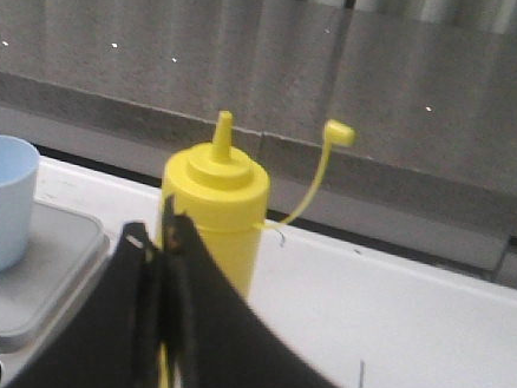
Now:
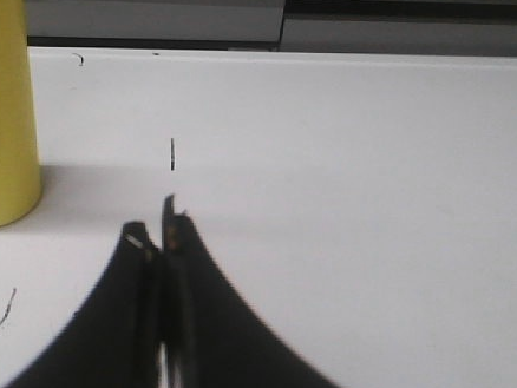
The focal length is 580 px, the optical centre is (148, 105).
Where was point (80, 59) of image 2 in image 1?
[282, 238]
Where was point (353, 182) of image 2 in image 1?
out of view
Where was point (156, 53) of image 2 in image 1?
[357, 251]
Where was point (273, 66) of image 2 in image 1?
[485, 302]
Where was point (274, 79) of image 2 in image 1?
[485, 319]
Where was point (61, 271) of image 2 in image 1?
out of view
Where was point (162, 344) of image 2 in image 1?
on the gripper
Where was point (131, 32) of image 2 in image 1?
[337, 224]
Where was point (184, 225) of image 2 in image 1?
on the gripper
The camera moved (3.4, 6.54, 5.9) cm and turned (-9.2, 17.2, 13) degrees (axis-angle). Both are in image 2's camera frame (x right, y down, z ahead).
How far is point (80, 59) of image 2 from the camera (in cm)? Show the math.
In image 1: (282, 238)
Lens distortion: small
Corrected for the turn = (282, 238) rotated by (9.2, -17.2, -13) degrees = (120, 128)
Parallax in y = 128 − 59 = 69 px
Pixels from centre = 128 − 105 = 23 px
Depth = (focal length × move down − pixels from centre × move ahead) ÷ parallax = (580 × 6.54 − 23 × 5.9) ÷ 69 = (3793.2 − 135.7) ÷ 69 = 3657.5 ÷ 69 = 53.0 cm
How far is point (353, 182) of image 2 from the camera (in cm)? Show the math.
In image 1: out of view, so can't triangulate
Depth by eye ≈ 38.8 cm
